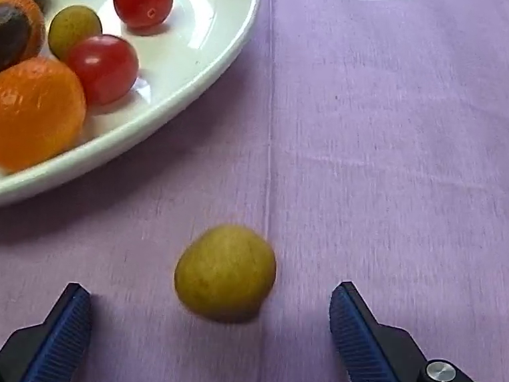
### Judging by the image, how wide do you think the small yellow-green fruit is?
About 2.6 centimeters

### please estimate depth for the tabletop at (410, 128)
About 15.9 centimeters

